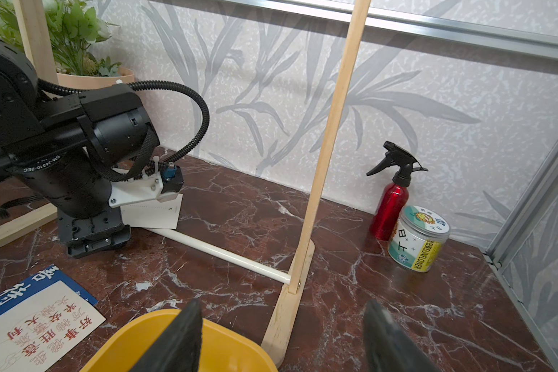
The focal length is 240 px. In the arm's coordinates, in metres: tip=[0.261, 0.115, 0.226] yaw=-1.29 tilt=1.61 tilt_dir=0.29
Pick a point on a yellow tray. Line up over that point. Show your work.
Yellow tray: pixel (227, 349)
Where the gripper would land: below the image
Offset right in the image ~ -0.031 m
Offset up in the image ~ 0.083 m
Image right, in the arm's axes = (cos(yaw), sin(yaw)) = (cos(-1.29), sin(-1.29)) = (0.277, -0.961)
Image up, in the arm's axes = (-sin(yaw), cos(yaw)) = (0.961, 0.277)
Move = offset right * image right + offset up * image up = -0.031 * (0.277, -0.961) + 0.083 * (0.961, 0.277) = (0.071, 0.053) m
New position = tip + move = (0.261, 0.115) + (0.071, 0.053) = (0.332, 0.168) m
Distance to move = sqrt(0.071**2 + 0.053**2) = 0.089 m
Already lined up (within 0.02 m)? 0.089 >= 0.02, so no
